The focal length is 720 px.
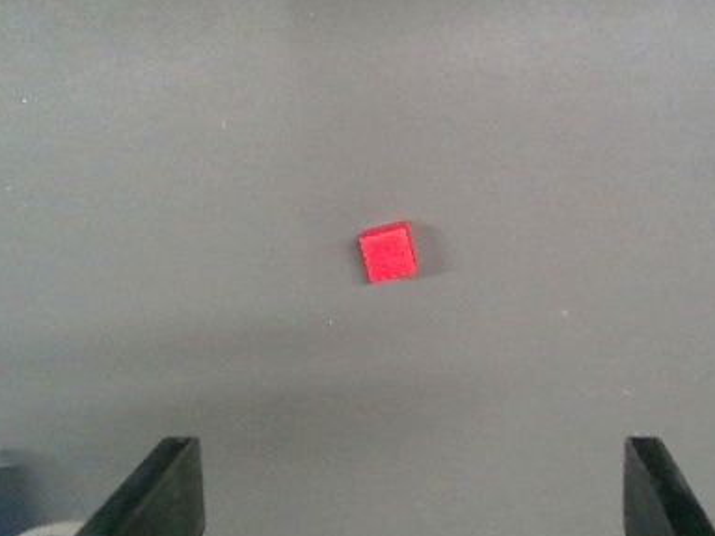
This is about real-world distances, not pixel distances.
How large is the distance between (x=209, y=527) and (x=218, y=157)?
0.31m

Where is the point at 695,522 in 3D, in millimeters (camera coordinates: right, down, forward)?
(54, 41, 113)

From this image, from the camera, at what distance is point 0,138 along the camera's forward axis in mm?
591

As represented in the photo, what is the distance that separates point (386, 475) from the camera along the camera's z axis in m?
0.62

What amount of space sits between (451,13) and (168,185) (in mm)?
259

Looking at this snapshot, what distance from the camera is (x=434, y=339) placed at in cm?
59.3

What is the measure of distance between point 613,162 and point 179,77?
34.6 cm

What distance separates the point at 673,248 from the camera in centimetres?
55.8

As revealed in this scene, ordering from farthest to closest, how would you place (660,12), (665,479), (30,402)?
(30,402) > (660,12) > (665,479)

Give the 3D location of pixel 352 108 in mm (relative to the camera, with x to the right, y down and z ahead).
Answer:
(-3, -125, 560)

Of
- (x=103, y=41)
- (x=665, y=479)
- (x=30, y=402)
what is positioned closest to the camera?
(x=665, y=479)

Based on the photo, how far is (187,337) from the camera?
612mm

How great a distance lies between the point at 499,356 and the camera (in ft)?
1.94

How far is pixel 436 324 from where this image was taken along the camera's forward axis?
590 mm

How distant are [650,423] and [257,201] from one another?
37.3 cm

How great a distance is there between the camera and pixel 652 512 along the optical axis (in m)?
0.12

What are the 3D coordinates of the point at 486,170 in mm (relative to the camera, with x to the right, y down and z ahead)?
(103, -77, 560)

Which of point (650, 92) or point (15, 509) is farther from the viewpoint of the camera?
point (15, 509)

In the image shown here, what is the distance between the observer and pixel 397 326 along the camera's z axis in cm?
59.4

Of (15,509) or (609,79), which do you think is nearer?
(609,79)

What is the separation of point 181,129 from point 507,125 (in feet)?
0.84

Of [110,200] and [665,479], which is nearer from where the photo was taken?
[665,479]

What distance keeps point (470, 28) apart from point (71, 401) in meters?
0.44
